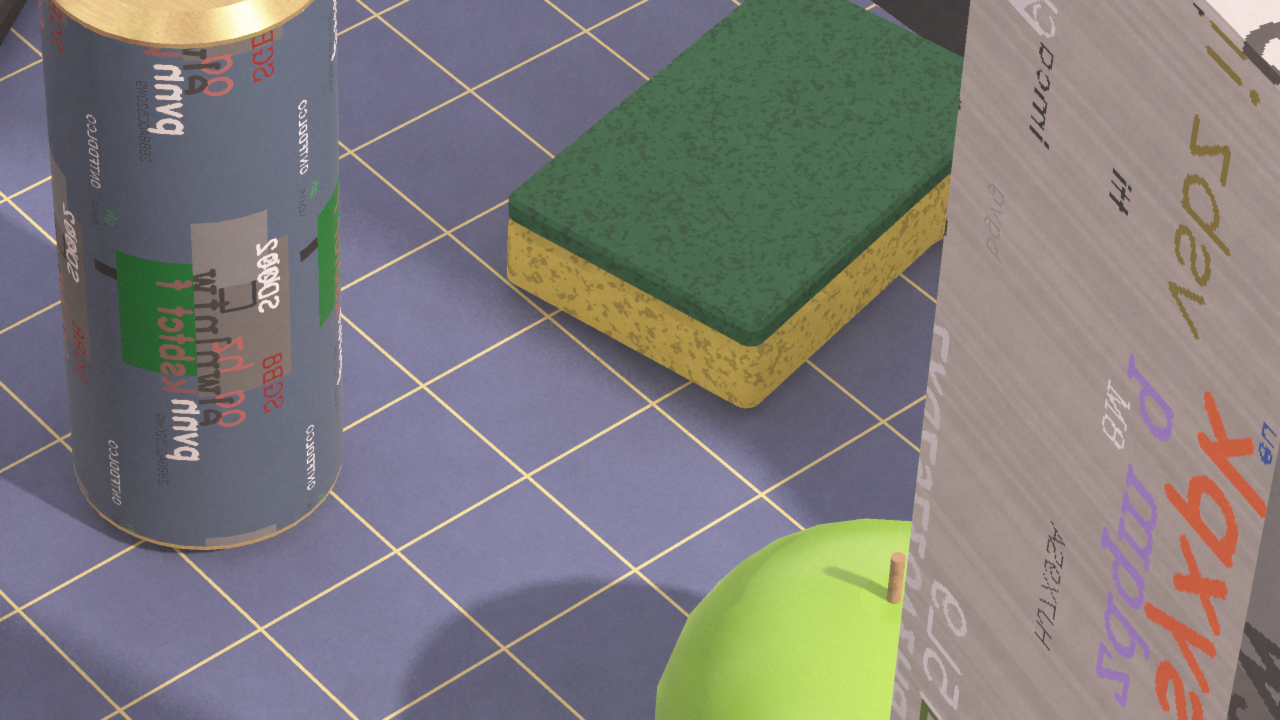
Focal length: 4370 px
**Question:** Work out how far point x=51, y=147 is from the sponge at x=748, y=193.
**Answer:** 16.2 centimetres.

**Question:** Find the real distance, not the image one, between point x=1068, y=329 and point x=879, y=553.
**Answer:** 21.6 centimetres.

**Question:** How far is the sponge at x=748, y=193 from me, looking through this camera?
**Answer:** 89.4 centimetres.

